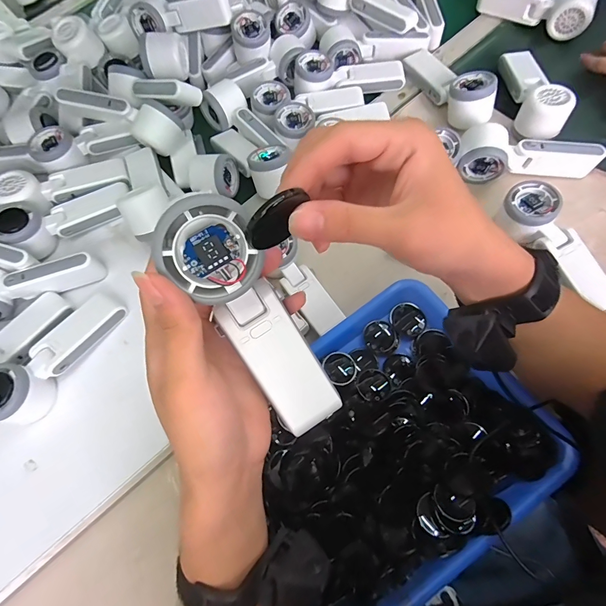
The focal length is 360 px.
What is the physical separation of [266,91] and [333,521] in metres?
0.56

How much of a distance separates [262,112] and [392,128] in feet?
1.30

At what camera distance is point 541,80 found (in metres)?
0.49

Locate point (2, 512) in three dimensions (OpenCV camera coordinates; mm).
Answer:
(-309, 216, 369)

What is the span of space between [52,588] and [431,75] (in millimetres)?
888

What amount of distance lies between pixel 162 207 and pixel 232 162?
123mm

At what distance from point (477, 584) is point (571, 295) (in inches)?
13.38

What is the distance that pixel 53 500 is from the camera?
0.39m

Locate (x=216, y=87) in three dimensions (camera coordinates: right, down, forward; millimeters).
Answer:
(-129, -320, 535)

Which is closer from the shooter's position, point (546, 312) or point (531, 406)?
point (546, 312)

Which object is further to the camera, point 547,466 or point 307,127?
point 307,127

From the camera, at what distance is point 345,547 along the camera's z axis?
0.34 metres

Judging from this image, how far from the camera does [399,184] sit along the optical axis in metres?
0.19

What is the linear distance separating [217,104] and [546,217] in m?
0.46

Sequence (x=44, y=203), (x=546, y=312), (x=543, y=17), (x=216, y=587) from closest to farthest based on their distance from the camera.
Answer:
1. (x=216, y=587)
2. (x=546, y=312)
3. (x=44, y=203)
4. (x=543, y=17)

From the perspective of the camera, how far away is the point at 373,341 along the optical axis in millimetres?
459

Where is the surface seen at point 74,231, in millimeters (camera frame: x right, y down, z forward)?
(-304, -95, 478)

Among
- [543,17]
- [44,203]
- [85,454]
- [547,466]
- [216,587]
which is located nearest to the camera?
[216,587]

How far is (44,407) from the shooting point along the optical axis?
0.40 metres

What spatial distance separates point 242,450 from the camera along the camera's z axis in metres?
0.21

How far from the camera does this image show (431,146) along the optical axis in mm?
191

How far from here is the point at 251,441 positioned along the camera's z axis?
219mm

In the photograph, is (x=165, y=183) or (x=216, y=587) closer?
(x=216, y=587)
